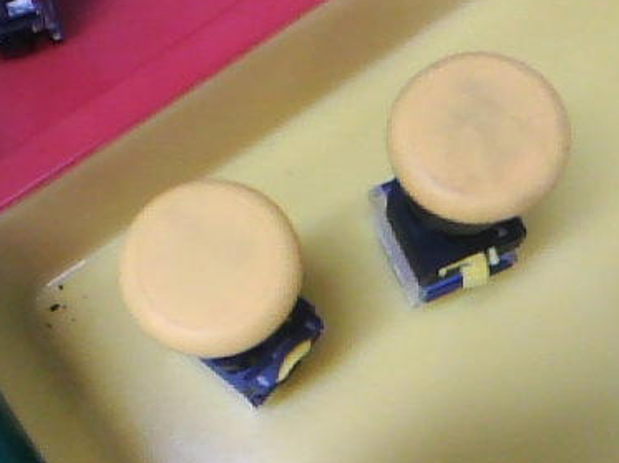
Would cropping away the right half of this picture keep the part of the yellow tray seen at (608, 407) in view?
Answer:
no
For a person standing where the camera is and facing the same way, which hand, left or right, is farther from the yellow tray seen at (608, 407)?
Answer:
left
